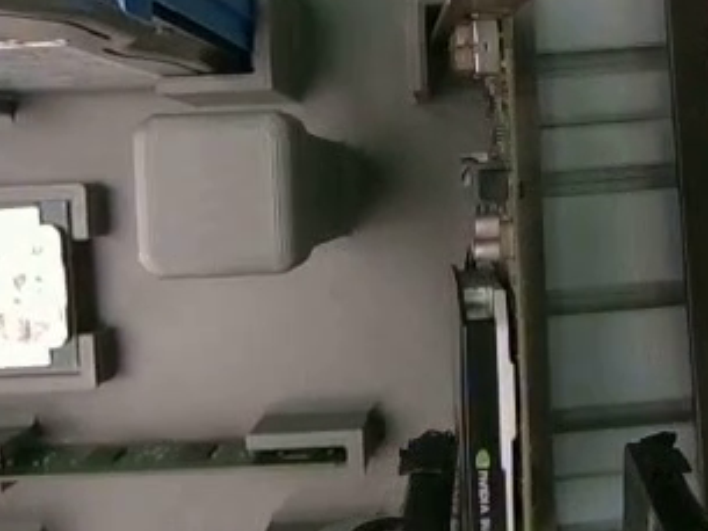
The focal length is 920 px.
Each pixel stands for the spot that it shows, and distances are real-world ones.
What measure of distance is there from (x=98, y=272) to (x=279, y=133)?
17.1cm

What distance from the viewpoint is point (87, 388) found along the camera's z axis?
1.008ft

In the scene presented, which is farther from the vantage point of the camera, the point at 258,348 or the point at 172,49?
the point at 258,348

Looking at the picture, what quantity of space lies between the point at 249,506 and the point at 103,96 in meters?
0.143

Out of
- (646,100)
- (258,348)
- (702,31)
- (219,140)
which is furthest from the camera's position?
(258,348)

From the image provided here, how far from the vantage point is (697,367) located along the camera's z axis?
0.281 metres

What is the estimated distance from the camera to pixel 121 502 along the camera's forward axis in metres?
0.322

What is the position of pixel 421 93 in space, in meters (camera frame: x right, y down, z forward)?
(0.020, -0.050, 0.265)

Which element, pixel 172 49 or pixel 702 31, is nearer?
pixel 172 49

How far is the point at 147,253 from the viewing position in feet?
0.548

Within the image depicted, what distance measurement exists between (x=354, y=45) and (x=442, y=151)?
0.045 meters

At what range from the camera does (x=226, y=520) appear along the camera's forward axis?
1.044ft

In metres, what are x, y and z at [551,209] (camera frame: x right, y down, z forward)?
(0.066, -0.019, 0.301)

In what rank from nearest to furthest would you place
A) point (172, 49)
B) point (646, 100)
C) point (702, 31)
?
point (172, 49) < point (702, 31) < point (646, 100)

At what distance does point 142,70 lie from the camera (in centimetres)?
25.4

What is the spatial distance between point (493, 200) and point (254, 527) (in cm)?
15.2

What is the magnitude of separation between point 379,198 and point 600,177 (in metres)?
0.074

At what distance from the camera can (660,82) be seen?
290mm

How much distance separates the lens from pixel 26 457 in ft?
1.015

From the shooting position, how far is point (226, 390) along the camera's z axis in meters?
0.315

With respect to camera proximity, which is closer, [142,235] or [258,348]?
[142,235]

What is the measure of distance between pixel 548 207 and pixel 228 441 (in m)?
0.129

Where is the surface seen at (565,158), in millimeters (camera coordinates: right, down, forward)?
(70, -36, 298)
